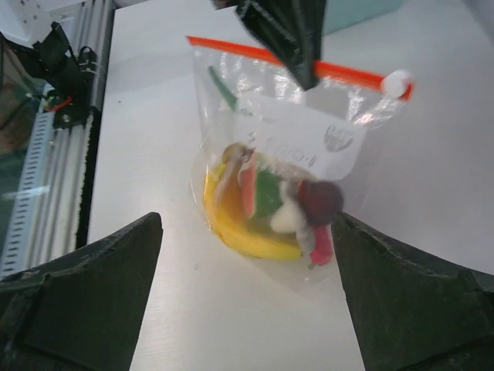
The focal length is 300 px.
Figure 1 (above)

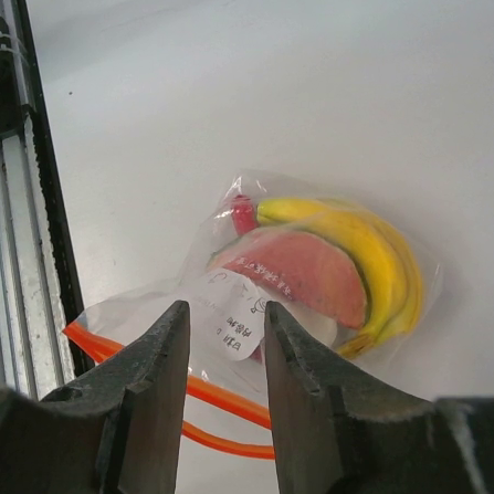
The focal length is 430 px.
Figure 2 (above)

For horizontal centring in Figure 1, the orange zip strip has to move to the left.
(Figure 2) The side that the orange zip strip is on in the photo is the left.
